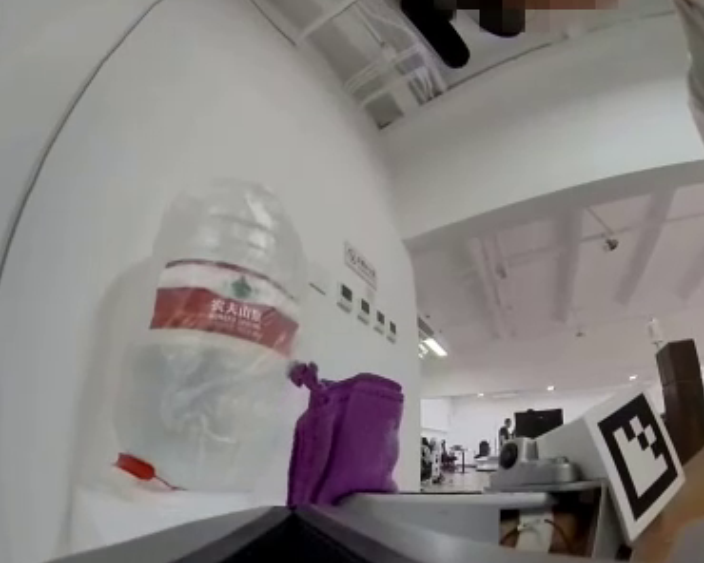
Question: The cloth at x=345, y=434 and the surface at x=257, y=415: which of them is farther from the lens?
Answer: The surface at x=257, y=415

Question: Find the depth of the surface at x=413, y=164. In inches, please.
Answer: About 86.3 inches

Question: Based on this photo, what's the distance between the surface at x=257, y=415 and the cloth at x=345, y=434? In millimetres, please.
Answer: About 212 millimetres

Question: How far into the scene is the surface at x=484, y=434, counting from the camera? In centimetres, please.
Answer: About 623.7 centimetres

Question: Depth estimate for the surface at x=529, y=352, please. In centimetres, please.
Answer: About 603.5 centimetres

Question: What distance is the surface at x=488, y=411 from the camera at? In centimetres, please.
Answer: About 646.4 centimetres

